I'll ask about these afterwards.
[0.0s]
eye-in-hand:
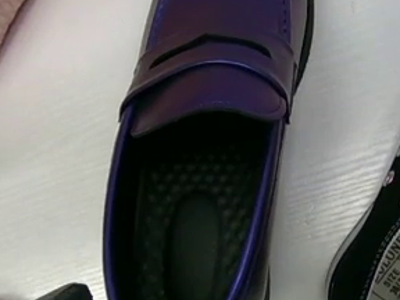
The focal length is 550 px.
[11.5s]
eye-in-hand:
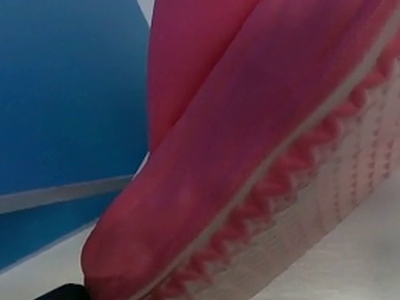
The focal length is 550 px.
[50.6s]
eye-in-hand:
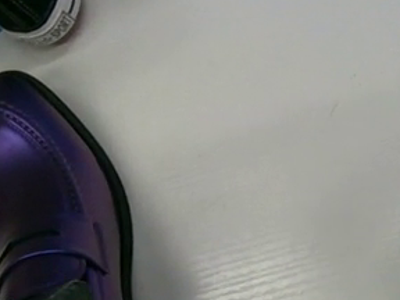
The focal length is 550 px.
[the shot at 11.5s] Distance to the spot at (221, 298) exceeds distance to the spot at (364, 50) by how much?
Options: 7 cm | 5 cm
5 cm
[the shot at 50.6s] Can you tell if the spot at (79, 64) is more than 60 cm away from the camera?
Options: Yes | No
No
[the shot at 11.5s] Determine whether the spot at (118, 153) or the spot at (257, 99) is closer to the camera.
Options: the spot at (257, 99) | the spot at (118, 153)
the spot at (257, 99)
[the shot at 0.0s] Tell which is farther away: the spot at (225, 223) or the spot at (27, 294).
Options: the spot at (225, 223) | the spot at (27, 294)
the spot at (27, 294)
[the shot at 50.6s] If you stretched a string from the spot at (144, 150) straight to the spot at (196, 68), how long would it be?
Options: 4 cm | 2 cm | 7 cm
7 cm
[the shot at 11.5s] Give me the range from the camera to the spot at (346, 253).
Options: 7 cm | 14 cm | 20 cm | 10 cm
20 cm
